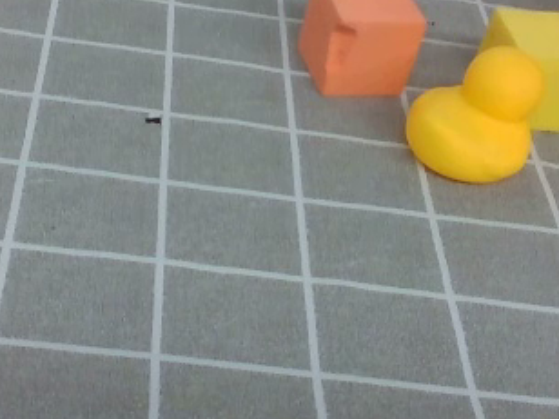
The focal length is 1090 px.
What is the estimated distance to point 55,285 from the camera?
13.65 inches

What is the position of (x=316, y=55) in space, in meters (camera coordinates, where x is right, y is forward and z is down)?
(0.015, 0.457, -0.064)

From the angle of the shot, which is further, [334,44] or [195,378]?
[334,44]

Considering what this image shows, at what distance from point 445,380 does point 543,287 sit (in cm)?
6.6

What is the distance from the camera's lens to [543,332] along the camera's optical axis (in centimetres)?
38.0

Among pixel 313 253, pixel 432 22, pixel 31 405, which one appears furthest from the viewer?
pixel 432 22

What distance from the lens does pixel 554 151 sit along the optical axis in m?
0.46

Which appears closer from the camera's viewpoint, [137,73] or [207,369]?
[207,369]

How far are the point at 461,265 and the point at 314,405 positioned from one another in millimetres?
91

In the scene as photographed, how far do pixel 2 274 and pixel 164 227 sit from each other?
60mm

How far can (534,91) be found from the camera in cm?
43.1

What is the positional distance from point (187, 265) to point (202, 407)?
5.8 cm

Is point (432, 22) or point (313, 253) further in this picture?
point (432, 22)

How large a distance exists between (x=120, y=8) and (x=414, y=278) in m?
0.18

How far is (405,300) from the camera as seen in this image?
37.7 cm

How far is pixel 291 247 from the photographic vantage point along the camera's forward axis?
1.259 feet

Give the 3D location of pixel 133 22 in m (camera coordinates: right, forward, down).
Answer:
(-0.063, 0.467, -0.081)

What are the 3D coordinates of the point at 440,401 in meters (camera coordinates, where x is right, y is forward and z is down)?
(0.050, 0.347, 0.060)

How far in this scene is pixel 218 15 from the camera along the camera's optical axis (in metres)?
0.48

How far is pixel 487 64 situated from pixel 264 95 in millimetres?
89

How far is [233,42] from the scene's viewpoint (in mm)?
471

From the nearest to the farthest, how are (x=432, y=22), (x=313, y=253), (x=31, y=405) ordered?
(x=31, y=405), (x=313, y=253), (x=432, y=22)

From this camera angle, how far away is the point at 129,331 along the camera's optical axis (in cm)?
33.9
